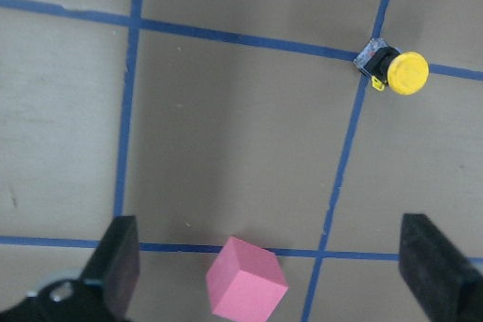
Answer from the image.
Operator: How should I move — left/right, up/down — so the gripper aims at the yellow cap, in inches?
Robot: right 5.3 in, then up 1.3 in
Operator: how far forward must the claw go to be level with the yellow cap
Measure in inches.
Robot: around 9.4 in
